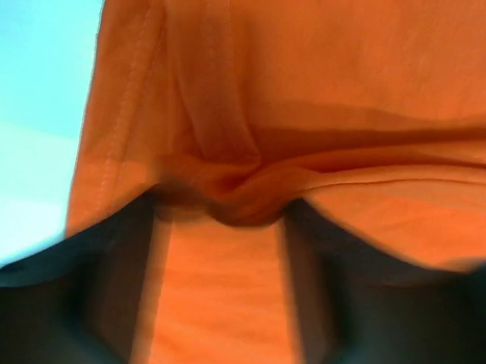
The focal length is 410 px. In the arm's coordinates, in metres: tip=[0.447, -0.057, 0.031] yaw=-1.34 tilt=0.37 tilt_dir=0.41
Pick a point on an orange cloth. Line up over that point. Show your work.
Orange cloth: pixel (367, 17)
Where the gripper would land: (219, 191)
Gap right in the image ≈ 0.045 m
Gap up in the image ≈ 0.061 m
Image right, in the arm's axes = (cos(yaw), sin(yaw)) = (cos(-1.34), sin(-1.34)) = (0.229, -0.973)
Image up, in the arm's axes = (-sin(yaw), cos(yaw)) = (0.973, 0.229)
Move = gap right * image right + gap up * image up = 0.045 * (0.229, -0.973) + 0.061 * (0.973, 0.229) = (0.070, -0.030) m
New position = tip + move = (0.447, -0.057) + (0.070, -0.030) = (0.517, -0.087) m
Distance to move = sqrt(0.070^2 + (-0.030)^2) = 0.076 m
Lined up to begin with (within 0.02 m)? 0.076 >= 0.02, so no
